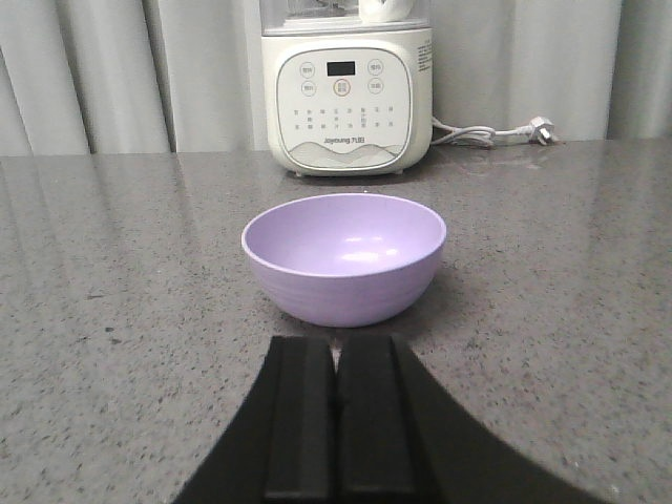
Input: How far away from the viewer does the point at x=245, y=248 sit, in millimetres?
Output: The depth is 323 mm.
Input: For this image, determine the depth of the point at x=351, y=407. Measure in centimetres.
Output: Its depth is about 8.4 cm.
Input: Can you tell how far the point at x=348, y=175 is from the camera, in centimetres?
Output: The point at x=348, y=175 sits about 62.0 cm away.
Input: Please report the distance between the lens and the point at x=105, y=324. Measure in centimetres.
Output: Around 36.2 cm.
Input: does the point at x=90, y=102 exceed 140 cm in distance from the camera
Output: nope
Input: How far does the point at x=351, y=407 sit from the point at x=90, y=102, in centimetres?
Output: approx 86.6 cm
